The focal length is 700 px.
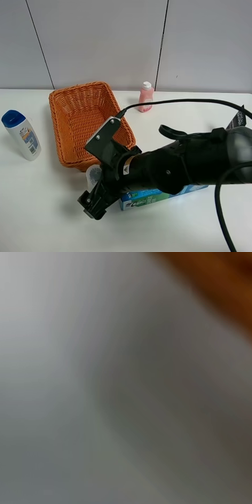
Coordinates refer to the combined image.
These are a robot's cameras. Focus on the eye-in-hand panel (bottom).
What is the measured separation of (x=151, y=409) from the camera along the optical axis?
232mm

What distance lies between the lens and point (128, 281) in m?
0.250

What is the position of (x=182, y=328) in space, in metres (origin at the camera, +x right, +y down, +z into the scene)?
(0.020, -0.017, 0.243)

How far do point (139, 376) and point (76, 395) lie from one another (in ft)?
0.073

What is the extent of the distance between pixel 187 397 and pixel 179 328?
0.086ft

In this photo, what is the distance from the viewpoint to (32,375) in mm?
238

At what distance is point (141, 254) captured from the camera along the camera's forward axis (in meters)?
0.254

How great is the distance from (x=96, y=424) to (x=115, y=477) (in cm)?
1.9

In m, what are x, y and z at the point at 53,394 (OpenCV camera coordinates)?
(-0.025, 0.006, 0.235)

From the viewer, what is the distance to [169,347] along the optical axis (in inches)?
9.47

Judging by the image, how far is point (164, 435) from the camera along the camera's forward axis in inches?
8.96

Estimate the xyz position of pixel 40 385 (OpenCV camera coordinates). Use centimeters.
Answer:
(-2.9, 0.3, 23.6)

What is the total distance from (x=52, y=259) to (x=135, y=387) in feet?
0.188

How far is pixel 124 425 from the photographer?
230mm

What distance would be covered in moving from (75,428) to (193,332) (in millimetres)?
53

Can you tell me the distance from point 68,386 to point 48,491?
0.121 feet

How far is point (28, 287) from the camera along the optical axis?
0.819 feet

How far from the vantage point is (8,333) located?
0.243m
